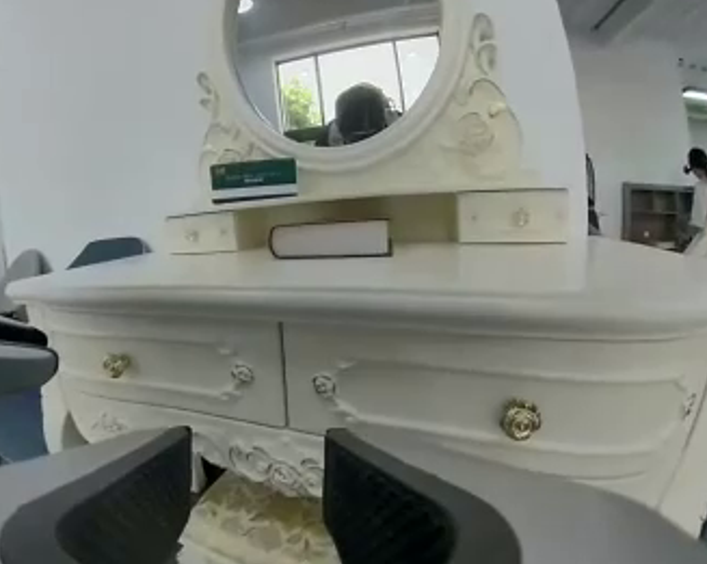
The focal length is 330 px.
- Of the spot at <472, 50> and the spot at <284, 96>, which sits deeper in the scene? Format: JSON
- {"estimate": "spot at <284, 96>"}
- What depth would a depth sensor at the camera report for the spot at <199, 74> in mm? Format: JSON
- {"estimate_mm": 565}
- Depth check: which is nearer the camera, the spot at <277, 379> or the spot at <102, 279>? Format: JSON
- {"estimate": "spot at <277, 379>"}
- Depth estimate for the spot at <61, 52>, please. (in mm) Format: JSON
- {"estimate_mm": 597}
